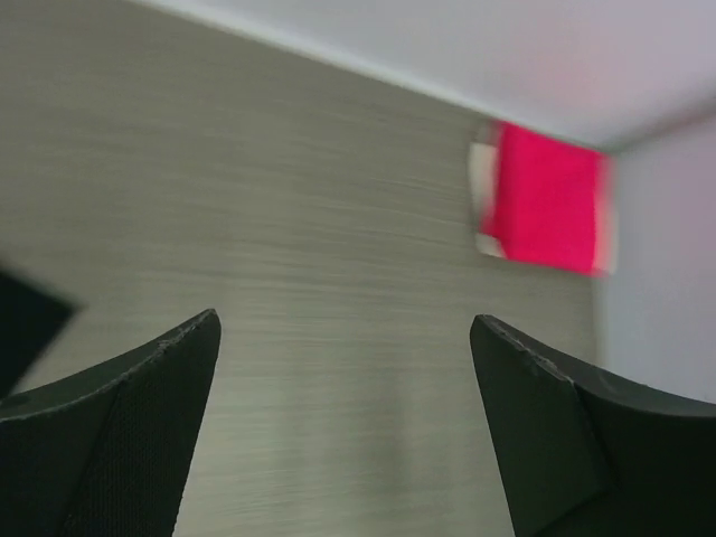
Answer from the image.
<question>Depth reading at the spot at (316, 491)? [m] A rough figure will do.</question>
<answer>about 0.53 metres</answer>
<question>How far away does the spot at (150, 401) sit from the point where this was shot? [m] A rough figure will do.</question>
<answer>about 0.10 metres</answer>
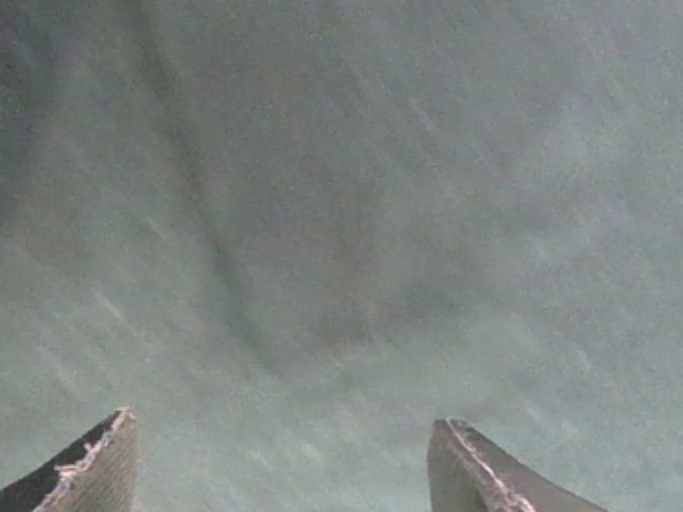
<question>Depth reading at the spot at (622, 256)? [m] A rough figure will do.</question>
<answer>about 0.19 metres</answer>
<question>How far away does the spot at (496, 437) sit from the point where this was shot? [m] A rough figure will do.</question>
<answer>about 0.21 metres</answer>
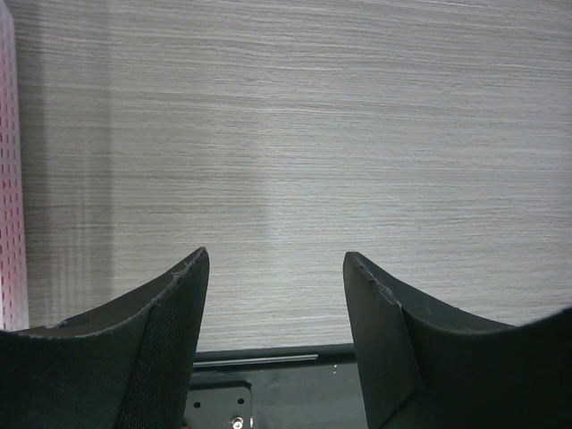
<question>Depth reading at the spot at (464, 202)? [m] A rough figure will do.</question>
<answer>about 0.36 metres</answer>
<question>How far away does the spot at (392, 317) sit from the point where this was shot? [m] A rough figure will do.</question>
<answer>about 0.09 metres</answer>
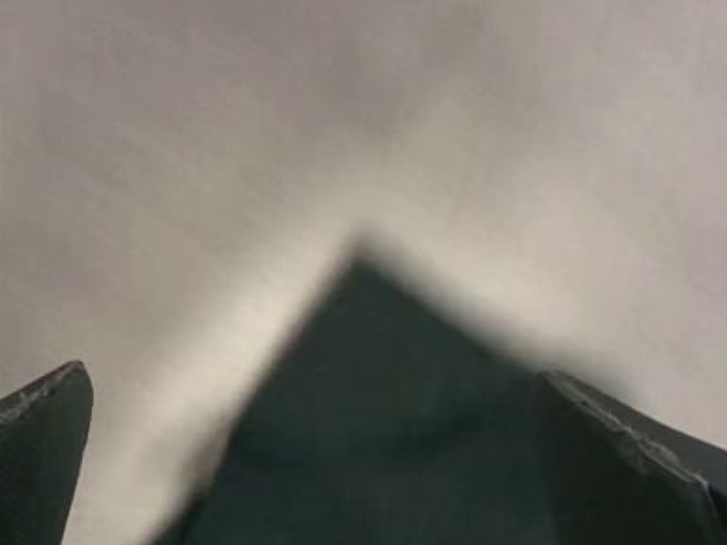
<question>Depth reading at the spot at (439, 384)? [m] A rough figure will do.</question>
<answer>about 0.23 metres</answer>
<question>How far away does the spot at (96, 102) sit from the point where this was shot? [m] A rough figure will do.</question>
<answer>about 0.19 metres</answer>
